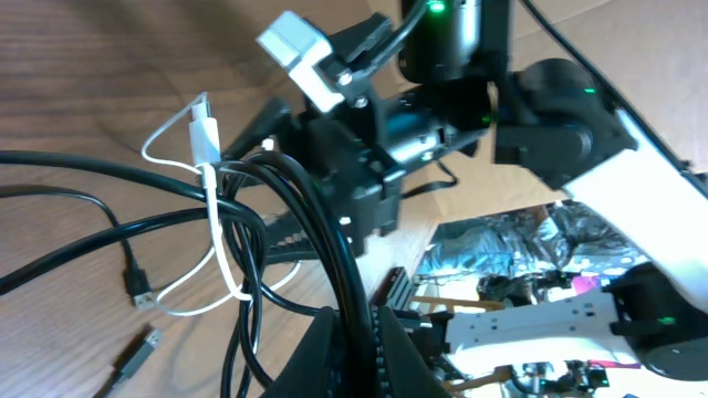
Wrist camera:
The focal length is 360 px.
Input: The point at [636, 230] is how far from the camera?
A. 583 mm B. 121 mm C. 265 mm D. 55 mm
Output: C. 265 mm
Input: Who's farther from the camera here, the point at [621, 185] or the point at [429, 372]?
A. the point at [621, 185] B. the point at [429, 372]
Output: A. the point at [621, 185]
Input: What is the true 3D distance from the point at [412, 261] to the point at [21, 375]?
A. 4320 mm B. 674 mm C. 2326 mm D. 1252 mm
Output: B. 674 mm
Input: Where along the depth axis is the point at [21, 375], counting from the camera?
A. 241 mm B. 133 mm C. 73 mm D. 438 mm
Output: A. 241 mm
Input: How far away from the viewer does the point at [679, 342] sit?
A. 144 mm B. 297 mm
Output: B. 297 mm
Input: how far away is the point at [14, 185] from the camera in this shot
A. 724 mm B. 256 mm C. 430 mm D. 1219 mm
Output: B. 256 mm
Input: Compute the depth of the point at [412, 261] in camera coordinates.
A. 816 mm B. 1375 mm C. 287 mm D. 484 mm
Output: A. 816 mm
Input: Measure how far the point at [429, 372] and the point at [14, 185] are from each other.
A. 551 mm B. 113 mm C. 325 mm D. 192 mm
Output: C. 325 mm
